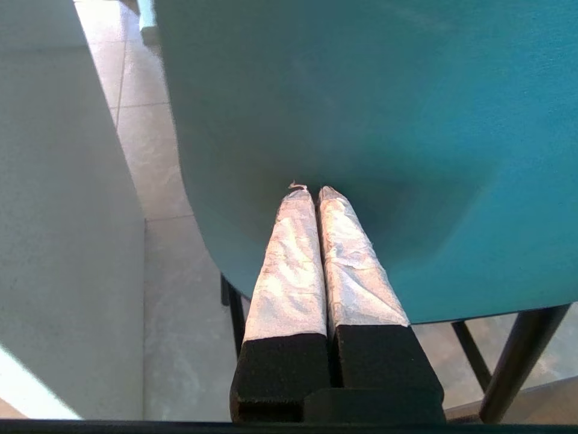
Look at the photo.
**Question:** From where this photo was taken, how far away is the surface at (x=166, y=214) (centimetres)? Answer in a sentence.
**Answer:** Seen from the camera, the surface at (x=166, y=214) lies at a depth of 107.6 centimetres.

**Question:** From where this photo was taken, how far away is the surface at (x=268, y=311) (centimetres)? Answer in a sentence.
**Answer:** Seen from the camera, the surface at (x=268, y=311) lies at a depth of 9.1 centimetres.

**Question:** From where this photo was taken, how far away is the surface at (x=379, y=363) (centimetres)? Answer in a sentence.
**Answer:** Seen from the camera, the surface at (x=379, y=363) lies at a depth of 7.8 centimetres.

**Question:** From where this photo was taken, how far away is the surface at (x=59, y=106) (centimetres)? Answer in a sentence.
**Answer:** Seen from the camera, the surface at (x=59, y=106) lies at a depth of 49.6 centimetres.

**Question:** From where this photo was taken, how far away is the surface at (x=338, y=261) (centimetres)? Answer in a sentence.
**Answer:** Seen from the camera, the surface at (x=338, y=261) lies at a depth of 10.3 centimetres.

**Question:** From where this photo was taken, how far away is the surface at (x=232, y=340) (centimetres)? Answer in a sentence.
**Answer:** Seen from the camera, the surface at (x=232, y=340) lies at a depth of 82.6 centimetres.

